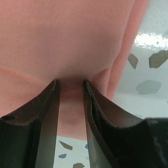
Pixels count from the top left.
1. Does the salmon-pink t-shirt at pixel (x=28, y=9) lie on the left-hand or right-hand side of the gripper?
left
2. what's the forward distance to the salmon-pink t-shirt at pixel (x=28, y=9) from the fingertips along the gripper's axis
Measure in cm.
3.1
